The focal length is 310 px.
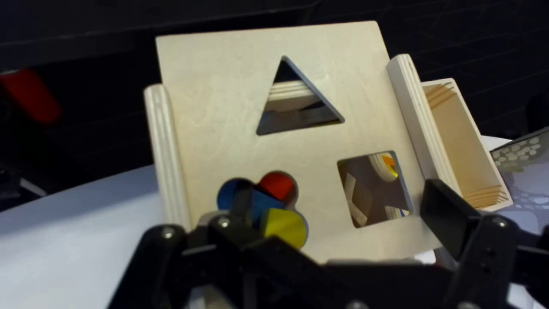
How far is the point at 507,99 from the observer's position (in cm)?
158.6

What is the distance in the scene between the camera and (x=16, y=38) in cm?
13.6

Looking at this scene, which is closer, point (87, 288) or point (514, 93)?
point (87, 288)

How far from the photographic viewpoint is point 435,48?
1565mm

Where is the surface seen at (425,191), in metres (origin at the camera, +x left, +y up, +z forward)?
(-0.074, -0.018, 0.157)

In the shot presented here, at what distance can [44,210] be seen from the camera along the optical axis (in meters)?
0.24

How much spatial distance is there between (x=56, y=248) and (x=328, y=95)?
8.89 inches

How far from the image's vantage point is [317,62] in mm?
171

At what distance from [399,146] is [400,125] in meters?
0.01

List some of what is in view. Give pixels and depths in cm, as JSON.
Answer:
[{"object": "lid", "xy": [214, 112], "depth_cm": 15.3}]

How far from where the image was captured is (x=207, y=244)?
11.1cm

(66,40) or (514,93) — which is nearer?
(66,40)

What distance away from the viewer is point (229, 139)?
0.498 ft

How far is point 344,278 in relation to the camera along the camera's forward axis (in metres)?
0.09

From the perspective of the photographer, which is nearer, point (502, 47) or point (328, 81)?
point (328, 81)

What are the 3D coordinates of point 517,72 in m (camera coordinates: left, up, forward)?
(-1.279, 0.439, 1.674)

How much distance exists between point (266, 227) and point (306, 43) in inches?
3.95

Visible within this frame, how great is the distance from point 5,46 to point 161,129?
7.4cm
